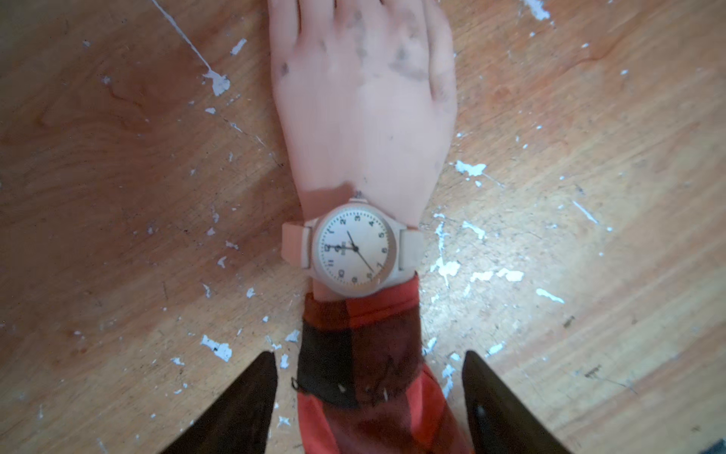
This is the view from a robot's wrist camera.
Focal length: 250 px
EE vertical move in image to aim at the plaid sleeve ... Down
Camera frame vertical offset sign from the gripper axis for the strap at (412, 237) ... Up
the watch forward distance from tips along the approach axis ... 2.0 centimetres
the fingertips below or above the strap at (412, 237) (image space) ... Below
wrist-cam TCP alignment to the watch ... 0.5 centimetres to the left, 3.5 centimetres up
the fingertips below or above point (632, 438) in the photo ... Above
